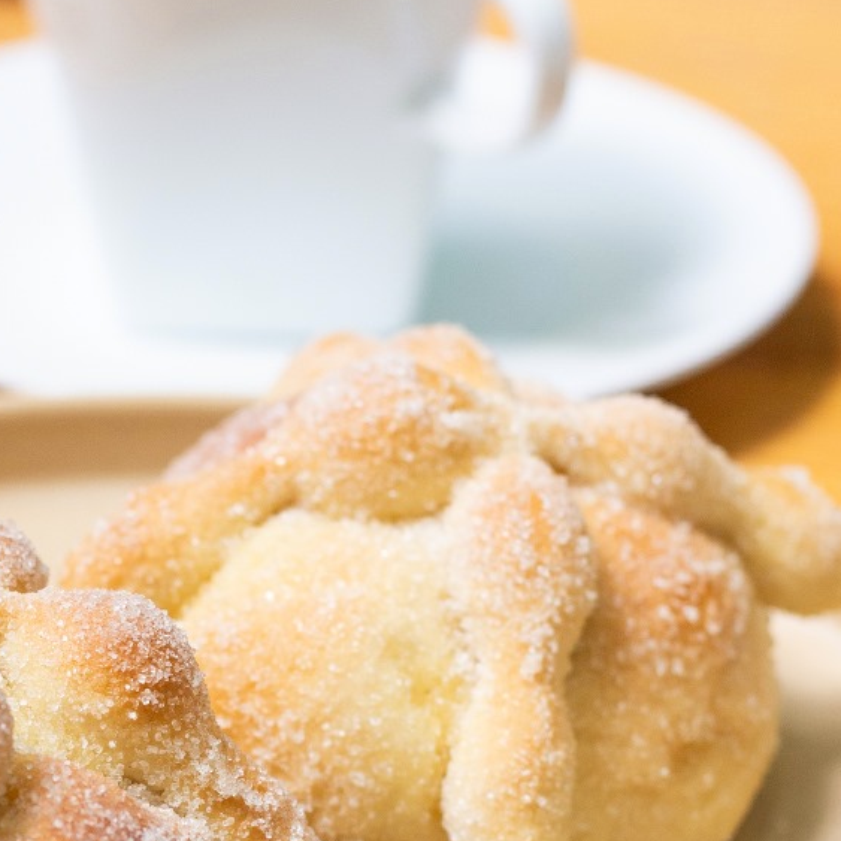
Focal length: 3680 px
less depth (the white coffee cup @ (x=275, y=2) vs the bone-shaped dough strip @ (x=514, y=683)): bone-shaped dough strip
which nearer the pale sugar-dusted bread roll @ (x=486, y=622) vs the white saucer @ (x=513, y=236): pale sugar-dusted bread roll
